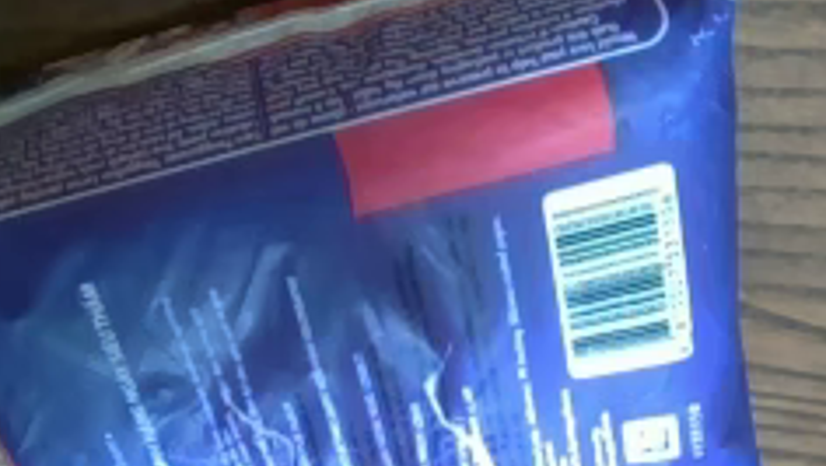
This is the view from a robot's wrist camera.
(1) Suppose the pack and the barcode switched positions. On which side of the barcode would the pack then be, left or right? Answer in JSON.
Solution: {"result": "right"}
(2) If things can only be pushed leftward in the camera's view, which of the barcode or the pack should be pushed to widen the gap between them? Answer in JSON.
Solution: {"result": "the pack"}
